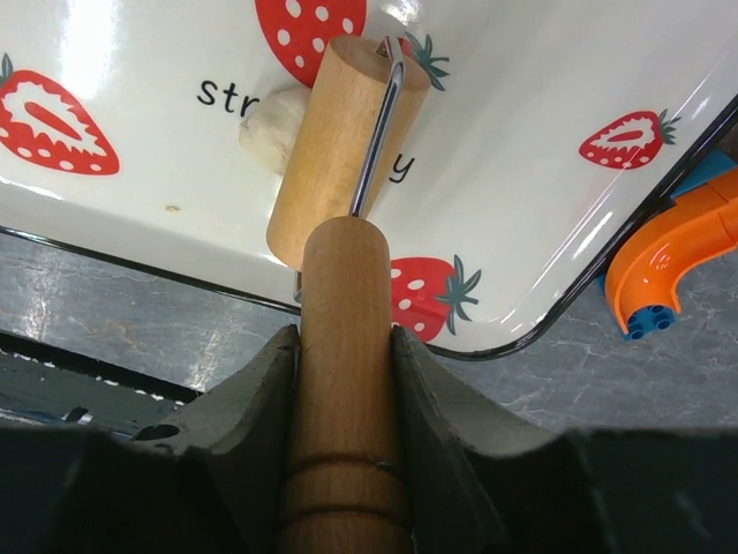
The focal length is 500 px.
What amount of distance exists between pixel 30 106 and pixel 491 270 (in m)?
0.255

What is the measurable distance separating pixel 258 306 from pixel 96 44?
165mm

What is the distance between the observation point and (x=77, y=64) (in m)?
0.213

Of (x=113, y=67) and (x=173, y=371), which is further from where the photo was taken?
(x=173, y=371)

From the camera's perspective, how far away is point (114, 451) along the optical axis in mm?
40

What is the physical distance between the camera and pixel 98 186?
25.0 centimetres

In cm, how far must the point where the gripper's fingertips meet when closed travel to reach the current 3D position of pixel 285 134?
11.6

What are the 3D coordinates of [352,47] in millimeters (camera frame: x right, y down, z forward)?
(-6, -81, 175)

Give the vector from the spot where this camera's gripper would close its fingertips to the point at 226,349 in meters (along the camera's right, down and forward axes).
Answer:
(-0.090, 0.031, 0.186)

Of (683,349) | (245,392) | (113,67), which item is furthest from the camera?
(683,349)

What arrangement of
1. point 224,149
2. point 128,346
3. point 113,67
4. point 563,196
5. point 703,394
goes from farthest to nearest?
point 703,394 → point 128,346 → point 563,196 → point 224,149 → point 113,67

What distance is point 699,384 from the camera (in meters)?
0.388

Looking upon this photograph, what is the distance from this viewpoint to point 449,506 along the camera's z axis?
0.074 m

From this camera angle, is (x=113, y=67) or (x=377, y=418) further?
(x=113, y=67)

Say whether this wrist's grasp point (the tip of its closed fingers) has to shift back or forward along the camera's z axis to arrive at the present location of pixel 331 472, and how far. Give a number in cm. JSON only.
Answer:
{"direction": "back", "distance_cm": 4.9}

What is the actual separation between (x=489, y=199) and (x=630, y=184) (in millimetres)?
74

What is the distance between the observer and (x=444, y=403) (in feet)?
0.289

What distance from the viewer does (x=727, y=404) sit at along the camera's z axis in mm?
406

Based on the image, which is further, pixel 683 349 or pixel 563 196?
pixel 683 349

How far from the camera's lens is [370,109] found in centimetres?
17.2

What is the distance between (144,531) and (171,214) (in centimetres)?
23.8

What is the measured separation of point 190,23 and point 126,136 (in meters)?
0.064

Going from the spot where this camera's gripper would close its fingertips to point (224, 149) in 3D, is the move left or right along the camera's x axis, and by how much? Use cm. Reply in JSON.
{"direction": "left", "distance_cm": 6.5}

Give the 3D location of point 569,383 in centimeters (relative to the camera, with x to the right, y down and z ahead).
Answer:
(15.0, 8.0, 37.8)

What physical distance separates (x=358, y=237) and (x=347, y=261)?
11mm

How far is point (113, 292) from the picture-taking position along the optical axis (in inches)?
11.73

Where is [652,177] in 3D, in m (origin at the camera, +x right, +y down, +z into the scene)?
(0.149, -0.053, 0.267)
